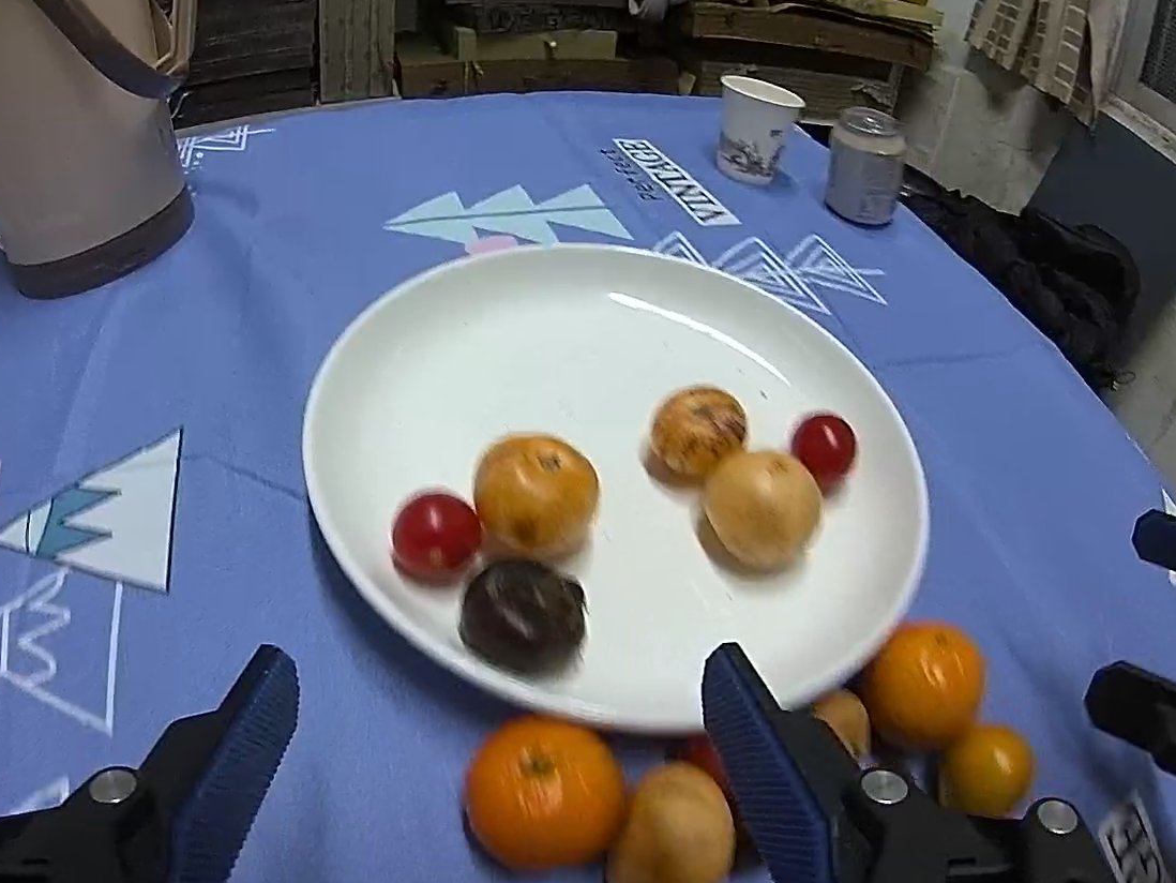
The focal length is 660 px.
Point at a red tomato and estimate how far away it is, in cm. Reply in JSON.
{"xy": [436, 532], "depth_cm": 21.3}
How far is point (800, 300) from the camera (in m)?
0.379
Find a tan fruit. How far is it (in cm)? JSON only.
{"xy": [674, 847], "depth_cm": 14.3}
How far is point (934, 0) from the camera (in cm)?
107.2
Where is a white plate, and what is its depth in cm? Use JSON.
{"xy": [561, 339], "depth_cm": 32.6}
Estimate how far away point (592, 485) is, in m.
0.228
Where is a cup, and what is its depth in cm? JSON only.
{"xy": [757, 111], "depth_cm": 44.8}
